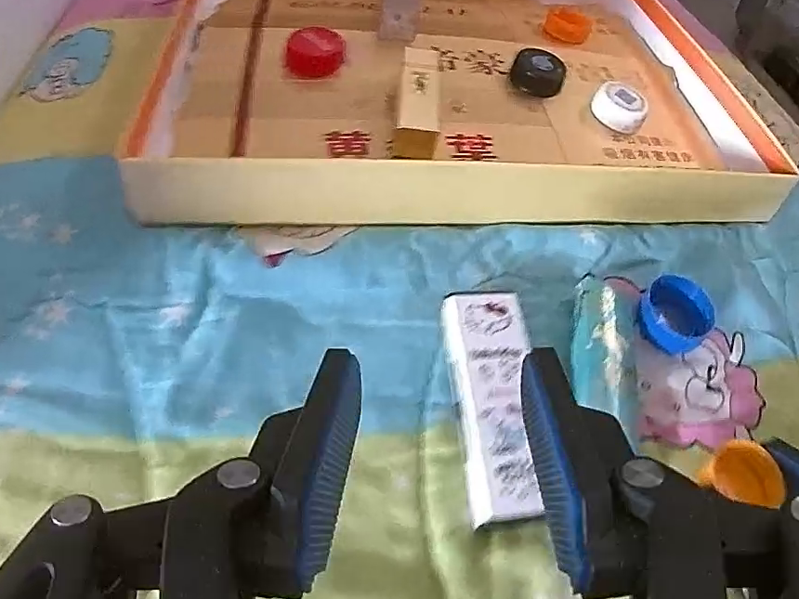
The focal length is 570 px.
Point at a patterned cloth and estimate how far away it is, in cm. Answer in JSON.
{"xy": [87, 349], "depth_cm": 15.7}
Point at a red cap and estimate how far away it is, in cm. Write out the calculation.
Pixel: (314, 52)
Edges: (284, 52), (345, 52)
Apparent size = 345 − 284 = 61 px
Actual size ≈ 2.9 cm
Depth = focal length × actual size / apparent size = 570 × 2.9 / 61 = 27.1 cm
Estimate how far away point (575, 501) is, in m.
0.075
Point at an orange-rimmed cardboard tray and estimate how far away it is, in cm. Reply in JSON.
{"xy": [227, 136], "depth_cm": 23.4}
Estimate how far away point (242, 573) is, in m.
0.060
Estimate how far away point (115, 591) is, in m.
0.058
